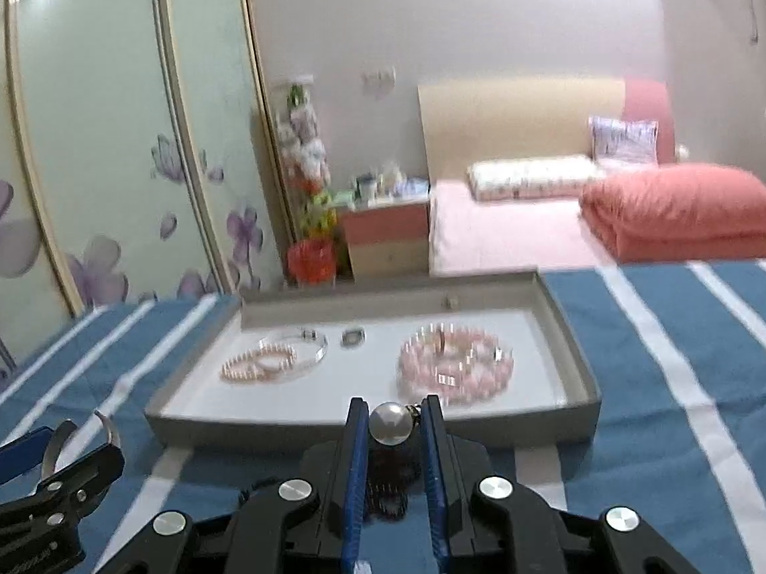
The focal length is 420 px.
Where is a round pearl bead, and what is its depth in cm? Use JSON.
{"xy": [387, 422], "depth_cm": 12.0}
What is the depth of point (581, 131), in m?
1.981
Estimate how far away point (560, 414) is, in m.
0.230
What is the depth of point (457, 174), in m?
2.185
